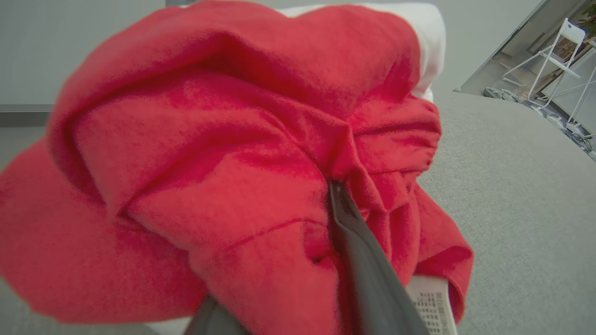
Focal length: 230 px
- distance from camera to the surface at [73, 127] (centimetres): 7
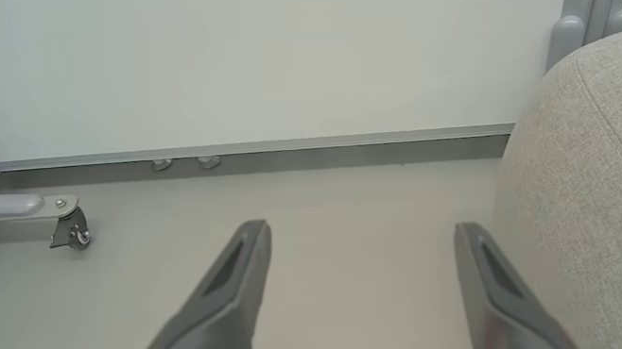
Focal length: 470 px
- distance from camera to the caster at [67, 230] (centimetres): 72
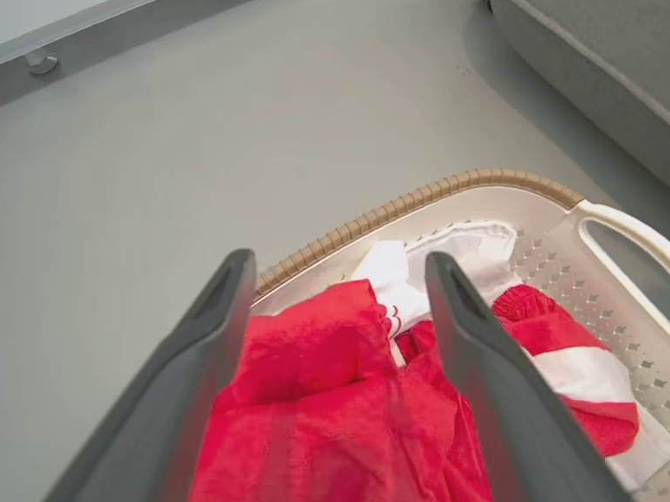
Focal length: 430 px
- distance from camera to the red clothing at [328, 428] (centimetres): 20
